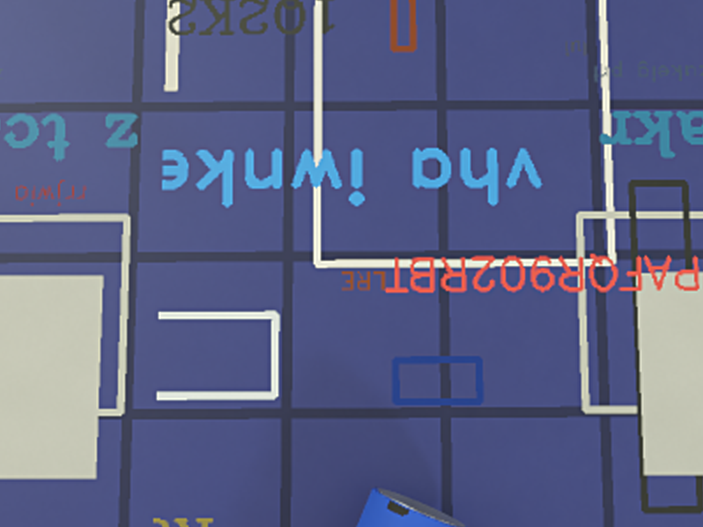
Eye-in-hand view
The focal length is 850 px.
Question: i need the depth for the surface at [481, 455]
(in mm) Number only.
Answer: 178

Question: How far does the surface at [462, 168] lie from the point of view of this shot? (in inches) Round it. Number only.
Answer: 7

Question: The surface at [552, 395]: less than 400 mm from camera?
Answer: yep

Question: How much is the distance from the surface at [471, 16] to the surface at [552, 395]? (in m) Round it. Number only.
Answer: 0.09

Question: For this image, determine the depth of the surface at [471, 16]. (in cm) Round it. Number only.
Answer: 19

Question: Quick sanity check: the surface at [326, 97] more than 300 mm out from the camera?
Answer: nope

